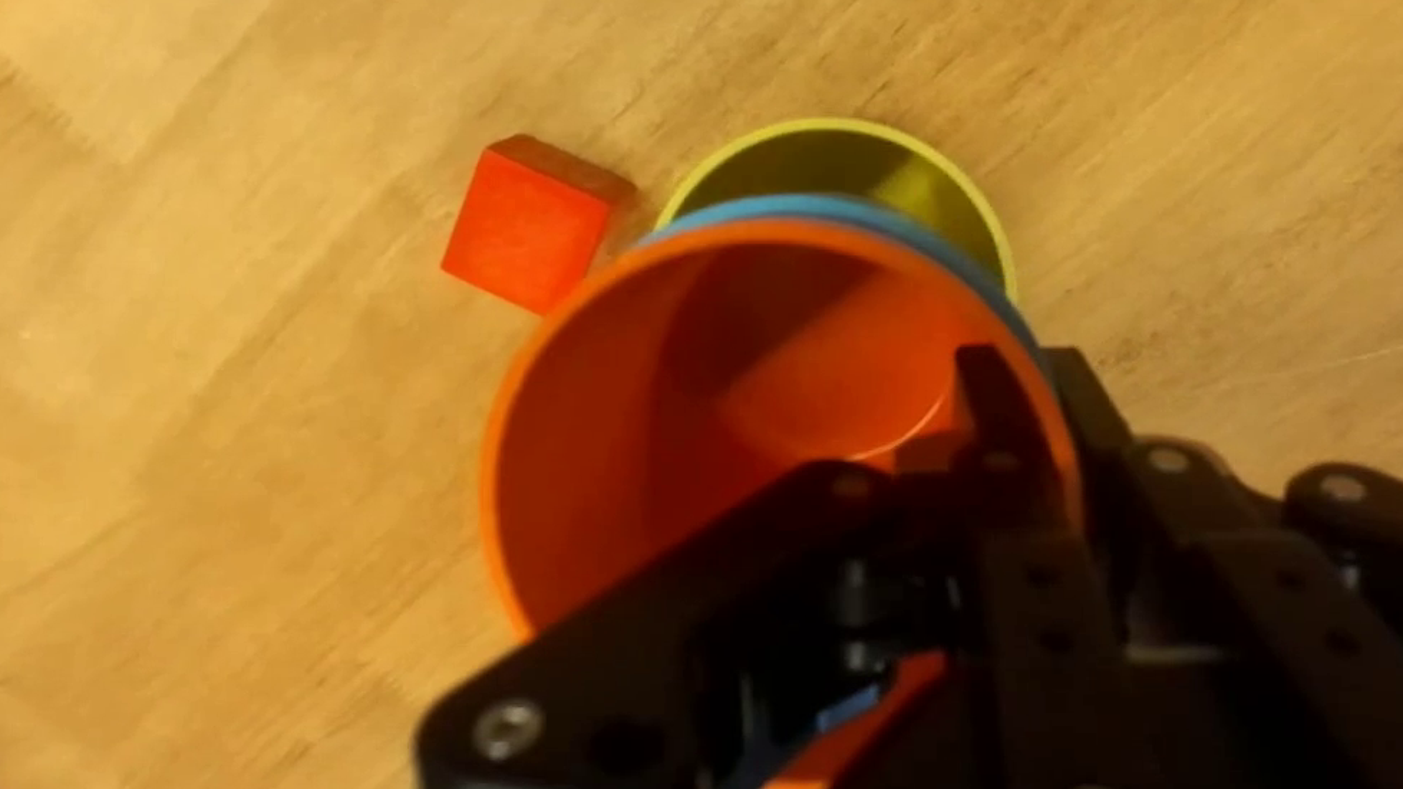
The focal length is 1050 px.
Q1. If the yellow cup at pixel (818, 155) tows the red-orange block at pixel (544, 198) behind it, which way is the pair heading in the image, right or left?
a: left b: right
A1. b

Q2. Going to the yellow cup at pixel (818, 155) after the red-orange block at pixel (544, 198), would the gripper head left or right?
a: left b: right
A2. b

